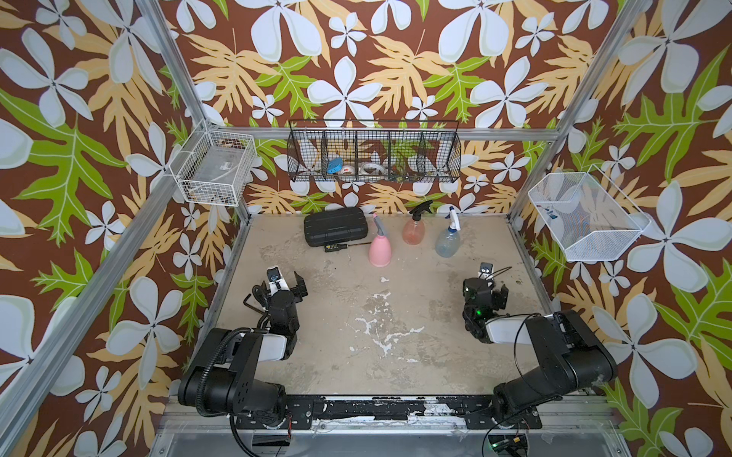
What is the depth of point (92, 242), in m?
0.55
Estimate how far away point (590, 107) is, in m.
0.85
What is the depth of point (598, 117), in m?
0.82
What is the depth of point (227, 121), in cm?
93.8
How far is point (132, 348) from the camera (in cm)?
65.6
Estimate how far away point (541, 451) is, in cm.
71.5
